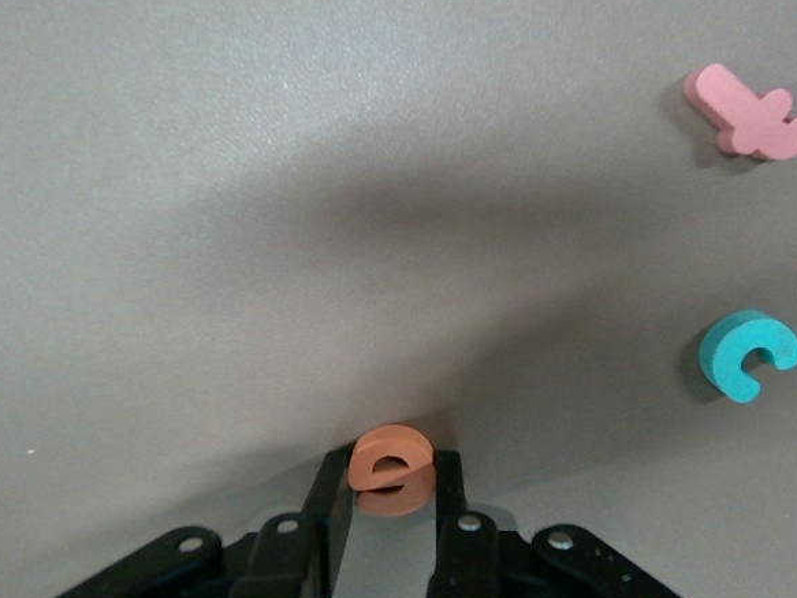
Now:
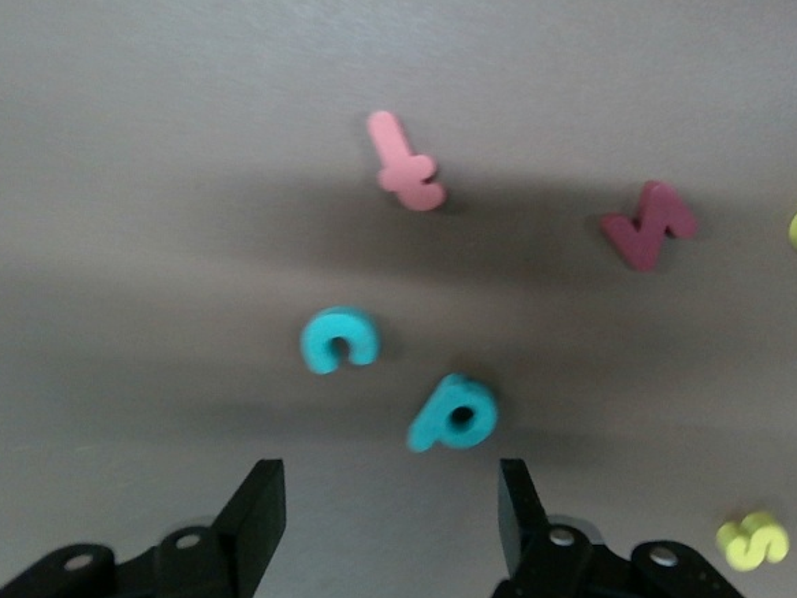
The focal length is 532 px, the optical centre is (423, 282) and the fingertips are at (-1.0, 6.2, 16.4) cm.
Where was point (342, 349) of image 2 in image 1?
[761, 360]
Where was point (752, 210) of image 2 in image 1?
out of view
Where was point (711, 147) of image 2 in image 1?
out of view
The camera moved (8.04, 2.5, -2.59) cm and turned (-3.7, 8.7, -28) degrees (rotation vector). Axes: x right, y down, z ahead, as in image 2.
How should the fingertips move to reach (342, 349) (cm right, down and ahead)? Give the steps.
Same point in image 1: (761, 360)
Lens distortion: small
Without the rotation = (761, 360) rotated by (3.7, -8.7, 28) degrees = (596, 440)
Disparity in x = 596 - 342 = 254 px
Pixels from centre = 596 - 423 = 173 px
Depth = (focal length * move right - pixels from centre * move ahead) / disparity = (532 * 8.04 - 173 * (-2.59)) / 254 = (4277.28 - (-448.07)) / 254 = 4725.35 / 254 = 18.6 cm
Right of the camera = (x - centre x) * depth / focal length = (342 - 423) * 18.6 / 532 = -2.8 cm
Down from the camera = (y - centre y) * depth / focal length = (349 - 282) * 18.6 / 532 = 2.3 cm
From the fingertips = (right, down, depth) - fingertips = (-2.8, 2.3, 18.6) - (-1.0, 6.2, 16.4) = (-1.8, -3.9, 2.2) cm
Between the fingers? no
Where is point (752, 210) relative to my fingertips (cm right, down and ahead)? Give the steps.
Same point in image 1: out of view, so can't triangulate
Depth by eye: about 17.9 cm
Right of the camera: about 11.2 cm
Down from the camera: about -2.5 cm
From the fingertips = (right, down, depth) - fingertips = (11.2, -2.5, 17.9) - (-1.0, 6.2, 16.4) = (12.2, -8.7, 1.5) cm
Between the fingers? no
